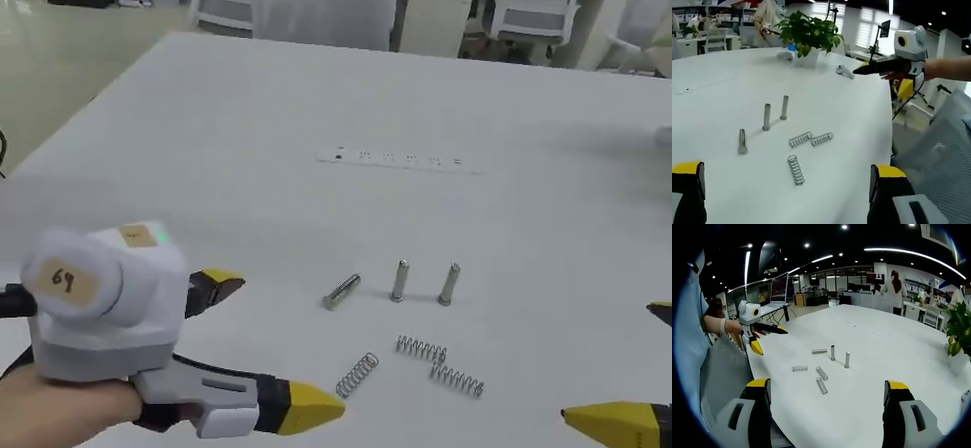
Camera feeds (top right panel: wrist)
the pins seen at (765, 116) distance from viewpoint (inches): 10.5
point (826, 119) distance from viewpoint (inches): 14.8
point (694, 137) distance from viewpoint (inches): 7.7
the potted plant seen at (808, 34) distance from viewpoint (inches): 27.3
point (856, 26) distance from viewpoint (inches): 183.8
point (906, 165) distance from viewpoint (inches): 10.2
